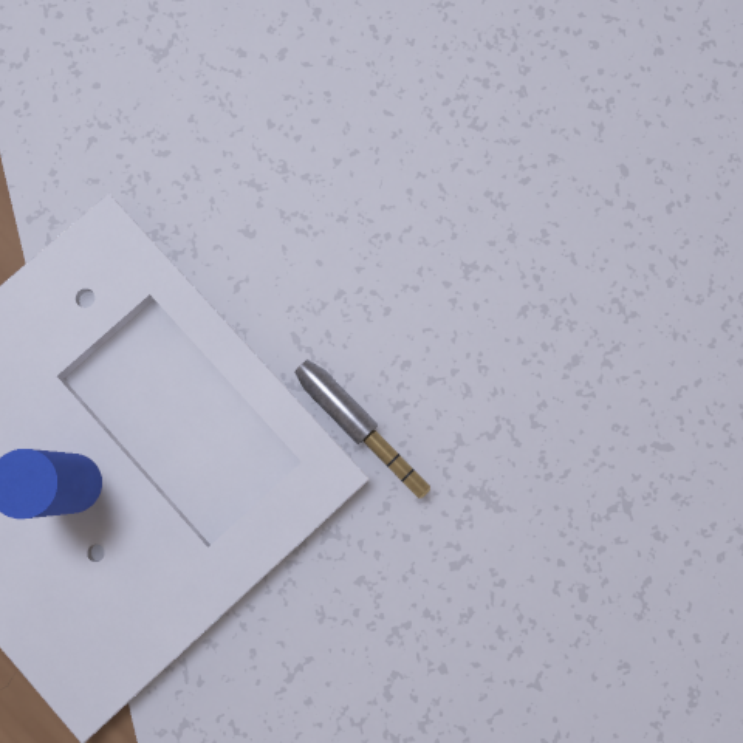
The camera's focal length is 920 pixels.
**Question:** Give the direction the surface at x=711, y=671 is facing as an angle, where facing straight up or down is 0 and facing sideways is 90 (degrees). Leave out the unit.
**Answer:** 0

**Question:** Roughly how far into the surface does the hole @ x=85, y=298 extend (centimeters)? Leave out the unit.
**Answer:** 0.5

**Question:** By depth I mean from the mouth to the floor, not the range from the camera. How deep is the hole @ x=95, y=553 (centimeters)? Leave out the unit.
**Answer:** 0.5

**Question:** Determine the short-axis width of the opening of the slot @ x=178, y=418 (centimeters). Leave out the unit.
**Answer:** 4.5

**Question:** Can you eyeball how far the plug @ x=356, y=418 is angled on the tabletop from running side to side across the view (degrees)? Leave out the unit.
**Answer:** 46

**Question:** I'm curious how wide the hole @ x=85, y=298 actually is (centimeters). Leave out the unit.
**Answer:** 0.7

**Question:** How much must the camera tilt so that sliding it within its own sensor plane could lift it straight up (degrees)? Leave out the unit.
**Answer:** 83

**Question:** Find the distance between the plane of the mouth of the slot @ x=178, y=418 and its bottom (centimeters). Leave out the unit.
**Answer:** 0.8

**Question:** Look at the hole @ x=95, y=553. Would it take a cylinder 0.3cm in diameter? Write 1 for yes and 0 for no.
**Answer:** 1

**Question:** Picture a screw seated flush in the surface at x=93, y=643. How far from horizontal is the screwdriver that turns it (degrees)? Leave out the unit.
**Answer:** 90

